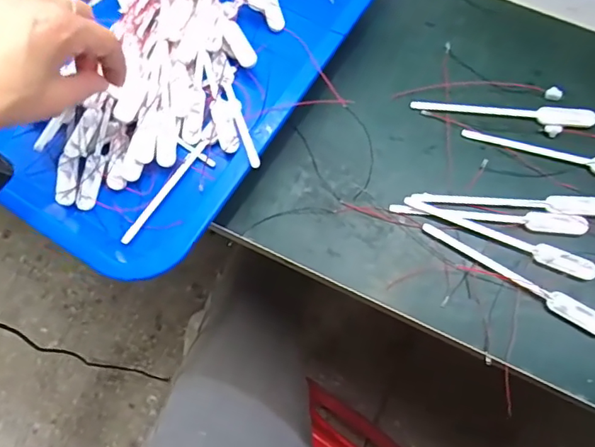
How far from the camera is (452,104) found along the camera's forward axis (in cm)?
41.3

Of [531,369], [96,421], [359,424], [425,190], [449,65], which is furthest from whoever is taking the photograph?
[96,421]

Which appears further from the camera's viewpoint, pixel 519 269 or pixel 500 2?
pixel 500 2

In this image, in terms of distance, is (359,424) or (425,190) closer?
(425,190)

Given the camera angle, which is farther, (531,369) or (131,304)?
(131,304)

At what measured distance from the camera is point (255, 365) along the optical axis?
0.570m

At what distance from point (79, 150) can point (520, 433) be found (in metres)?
0.922

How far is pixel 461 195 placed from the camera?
1.277 feet

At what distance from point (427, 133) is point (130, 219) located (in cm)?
24.5

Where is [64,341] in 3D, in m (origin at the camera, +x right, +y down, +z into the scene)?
(-0.499, 0.252, 1.079)

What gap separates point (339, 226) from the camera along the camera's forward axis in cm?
39.2

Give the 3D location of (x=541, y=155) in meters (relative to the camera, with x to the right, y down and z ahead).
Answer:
(0.194, -0.054, 0.404)

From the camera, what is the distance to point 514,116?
41.4 centimetres

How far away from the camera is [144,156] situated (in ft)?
1.282

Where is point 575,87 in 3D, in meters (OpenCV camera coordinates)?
(0.229, -0.112, 0.419)

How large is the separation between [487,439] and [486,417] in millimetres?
44

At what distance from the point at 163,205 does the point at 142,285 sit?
29.51 inches

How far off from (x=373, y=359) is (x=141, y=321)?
0.497m

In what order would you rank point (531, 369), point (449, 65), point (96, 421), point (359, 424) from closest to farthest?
point (531, 369) → point (449, 65) → point (359, 424) → point (96, 421)

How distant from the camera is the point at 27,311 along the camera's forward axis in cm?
109.7

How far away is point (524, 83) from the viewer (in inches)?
16.71

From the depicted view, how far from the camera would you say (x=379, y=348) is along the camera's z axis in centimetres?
104.3

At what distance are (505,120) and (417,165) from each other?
0.276ft
